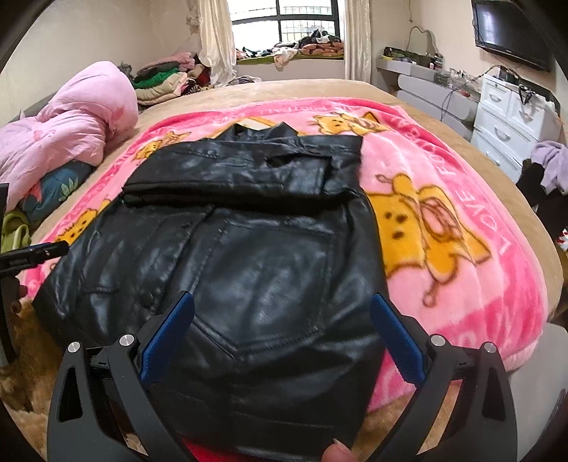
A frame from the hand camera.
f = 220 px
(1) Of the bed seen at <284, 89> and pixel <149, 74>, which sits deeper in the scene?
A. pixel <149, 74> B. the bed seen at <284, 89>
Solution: A.
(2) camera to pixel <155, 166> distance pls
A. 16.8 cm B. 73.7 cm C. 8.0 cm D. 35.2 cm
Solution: D.
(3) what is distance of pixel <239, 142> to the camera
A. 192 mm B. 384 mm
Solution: B.
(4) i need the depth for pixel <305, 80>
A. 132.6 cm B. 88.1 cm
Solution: A.
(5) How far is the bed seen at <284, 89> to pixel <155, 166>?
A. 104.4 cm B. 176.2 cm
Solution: A.
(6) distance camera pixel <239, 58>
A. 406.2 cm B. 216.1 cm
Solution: B.
